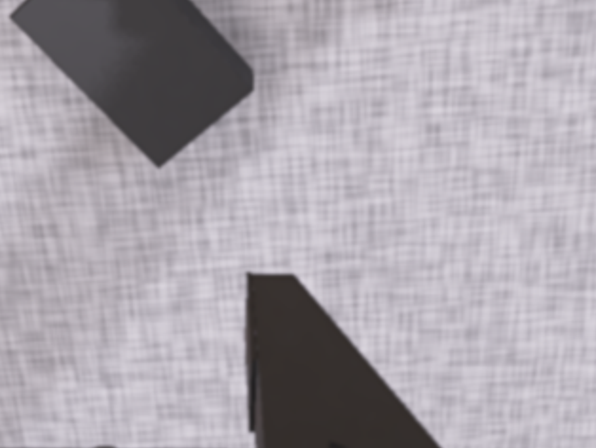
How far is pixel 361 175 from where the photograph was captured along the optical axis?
1.175ft

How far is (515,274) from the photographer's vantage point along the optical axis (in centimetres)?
38.2

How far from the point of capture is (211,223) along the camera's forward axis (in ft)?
1.193

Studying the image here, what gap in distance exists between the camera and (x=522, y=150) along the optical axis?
14.06 inches

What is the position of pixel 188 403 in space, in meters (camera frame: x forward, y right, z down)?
(0.402, -0.048, 0.078)

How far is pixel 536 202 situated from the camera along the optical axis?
368 mm

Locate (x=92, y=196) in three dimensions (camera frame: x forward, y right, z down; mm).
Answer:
(355, -80, -11)

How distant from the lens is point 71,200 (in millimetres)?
356

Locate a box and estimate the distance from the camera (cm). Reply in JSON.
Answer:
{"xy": [135, 44], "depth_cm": 30.3}

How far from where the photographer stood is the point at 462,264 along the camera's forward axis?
0.378 metres

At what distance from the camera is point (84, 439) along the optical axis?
40.8cm
